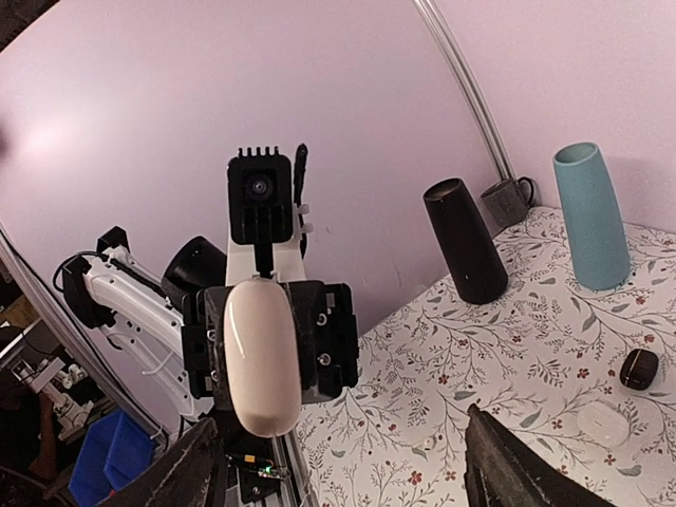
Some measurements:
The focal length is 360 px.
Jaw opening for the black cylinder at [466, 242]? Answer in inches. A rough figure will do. About 3 inches.
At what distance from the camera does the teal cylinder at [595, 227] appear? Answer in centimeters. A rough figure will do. About 41 centimeters.
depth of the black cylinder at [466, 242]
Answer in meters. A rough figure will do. About 0.55 meters.
